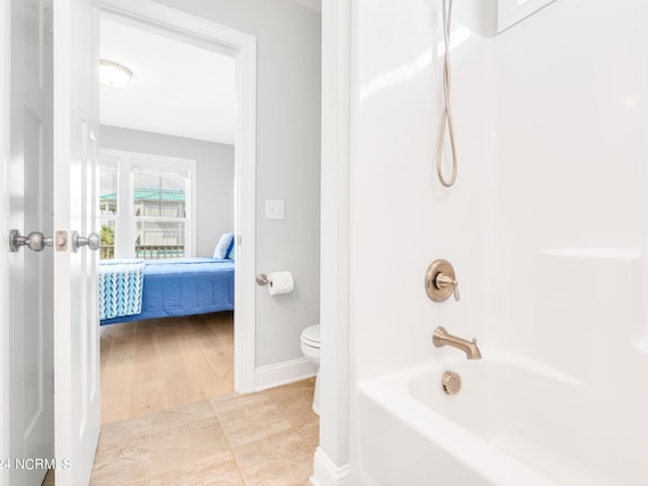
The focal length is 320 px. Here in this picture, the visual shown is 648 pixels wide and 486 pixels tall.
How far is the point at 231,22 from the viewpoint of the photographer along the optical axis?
1829 millimetres

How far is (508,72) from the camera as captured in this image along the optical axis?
1.29 m

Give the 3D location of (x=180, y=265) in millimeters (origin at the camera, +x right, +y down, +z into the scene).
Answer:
(-1524, 244, 3458)

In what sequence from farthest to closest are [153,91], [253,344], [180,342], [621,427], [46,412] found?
1. [153,91]
2. [180,342]
3. [253,344]
4. [46,412]
5. [621,427]

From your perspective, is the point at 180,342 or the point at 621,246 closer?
the point at 621,246

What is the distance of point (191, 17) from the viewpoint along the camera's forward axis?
1726 mm

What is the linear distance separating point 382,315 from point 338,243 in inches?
11.2

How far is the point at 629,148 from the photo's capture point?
96 centimetres

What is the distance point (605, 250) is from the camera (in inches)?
40.1

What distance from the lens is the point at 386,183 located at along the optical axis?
1.07m

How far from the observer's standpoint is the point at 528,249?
1236mm

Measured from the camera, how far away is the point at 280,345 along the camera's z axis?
1.99m

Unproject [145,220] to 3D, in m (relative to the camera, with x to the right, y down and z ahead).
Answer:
(-2.85, -0.36, 5.20)

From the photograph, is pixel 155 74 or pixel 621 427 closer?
pixel 621 427

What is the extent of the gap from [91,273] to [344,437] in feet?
3.72

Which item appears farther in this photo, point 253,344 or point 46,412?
point 253,344

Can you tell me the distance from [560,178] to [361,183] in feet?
2.46

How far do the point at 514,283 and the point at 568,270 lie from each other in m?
0.21

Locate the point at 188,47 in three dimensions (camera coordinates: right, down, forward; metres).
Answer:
(-1.12, -1.62, 2.69)

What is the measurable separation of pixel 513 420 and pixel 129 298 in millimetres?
2783

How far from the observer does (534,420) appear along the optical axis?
3.61ft

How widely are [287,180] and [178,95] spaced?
8.13 ft

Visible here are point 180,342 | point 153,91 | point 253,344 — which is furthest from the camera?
point 153,91
